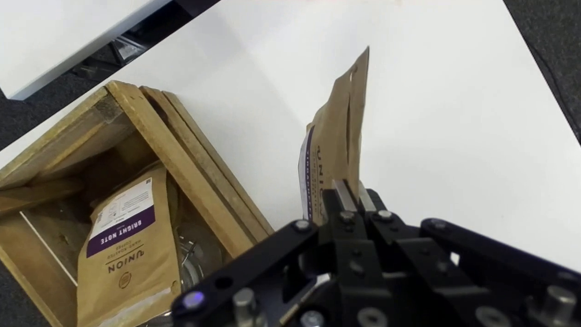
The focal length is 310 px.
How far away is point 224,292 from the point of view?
8.7 cm

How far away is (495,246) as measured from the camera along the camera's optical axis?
108 millimetres

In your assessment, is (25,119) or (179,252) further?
(25,119)

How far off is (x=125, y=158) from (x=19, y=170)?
13.3cm

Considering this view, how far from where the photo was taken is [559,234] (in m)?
0.438

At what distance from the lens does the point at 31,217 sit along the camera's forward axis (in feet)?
1.247

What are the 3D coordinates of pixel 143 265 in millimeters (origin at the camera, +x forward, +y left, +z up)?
(339, 159, -110)

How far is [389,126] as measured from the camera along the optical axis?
1.428ft

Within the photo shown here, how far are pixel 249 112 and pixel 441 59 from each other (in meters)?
0.269

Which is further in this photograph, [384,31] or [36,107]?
[36,107]

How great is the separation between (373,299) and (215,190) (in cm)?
30.0

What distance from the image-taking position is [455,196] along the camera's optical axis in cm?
44.0

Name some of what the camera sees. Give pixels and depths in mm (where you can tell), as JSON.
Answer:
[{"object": "glass jar", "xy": [192, 260]}, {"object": "box", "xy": [180, 168], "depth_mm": 317}, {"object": "bag", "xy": [334, 149], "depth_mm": 180}]

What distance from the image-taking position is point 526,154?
0.431 meters

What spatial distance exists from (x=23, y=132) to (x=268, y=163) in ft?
4.542

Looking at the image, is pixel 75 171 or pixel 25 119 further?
pixel 25 119

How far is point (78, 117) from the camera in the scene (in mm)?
314

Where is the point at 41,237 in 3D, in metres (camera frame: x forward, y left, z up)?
(0.375, 0.299, -0.089)
